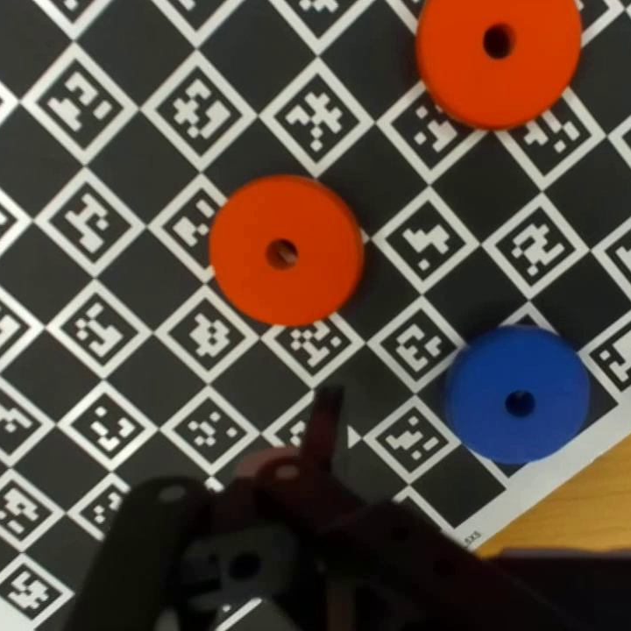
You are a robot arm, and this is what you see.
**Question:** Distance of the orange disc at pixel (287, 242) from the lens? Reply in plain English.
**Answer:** The z-distance from the camera to the orange disc at pixel (287, 242) is 16.0 cm.

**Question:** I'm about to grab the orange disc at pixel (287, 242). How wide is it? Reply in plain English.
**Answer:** The orange disc at pixel (287, 242) has a width of 3.6 cm.

